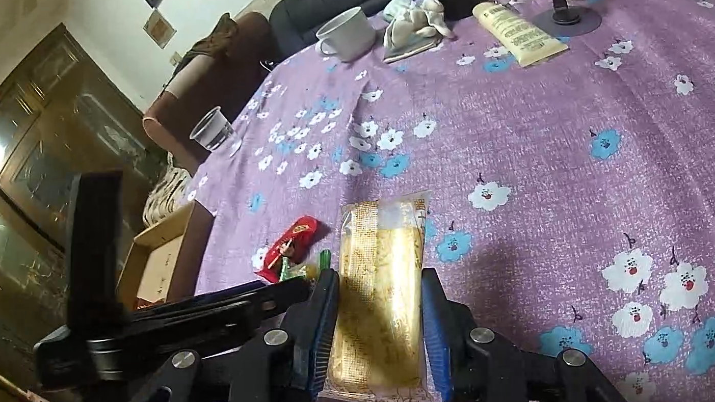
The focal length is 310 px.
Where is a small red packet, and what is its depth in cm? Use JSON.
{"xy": [292, 245], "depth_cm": 24.7}
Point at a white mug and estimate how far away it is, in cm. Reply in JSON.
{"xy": [348, 35], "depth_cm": 43.5}
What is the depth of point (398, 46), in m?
0.382
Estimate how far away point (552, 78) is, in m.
0.220
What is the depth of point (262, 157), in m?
0.411
